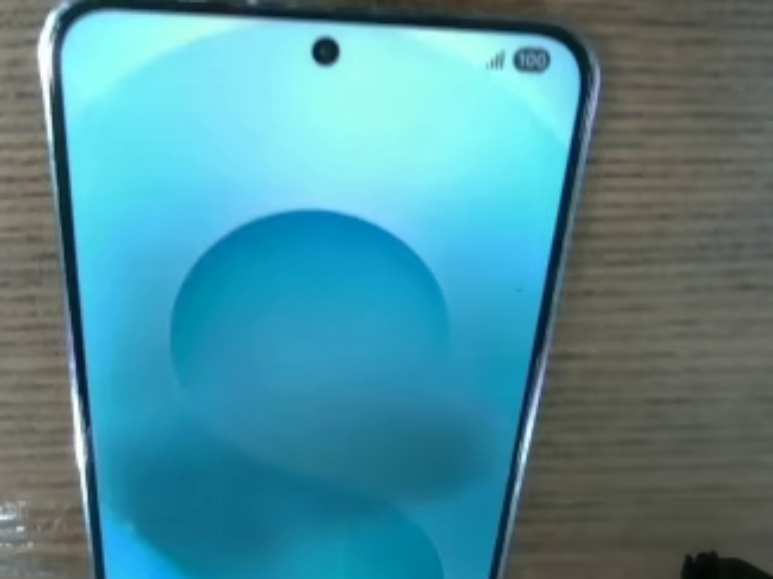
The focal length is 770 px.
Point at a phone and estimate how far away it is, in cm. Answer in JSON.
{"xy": [316, 155], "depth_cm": 10.4}
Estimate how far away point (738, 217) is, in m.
0.121
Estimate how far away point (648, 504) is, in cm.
14.5
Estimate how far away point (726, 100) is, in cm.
11.3
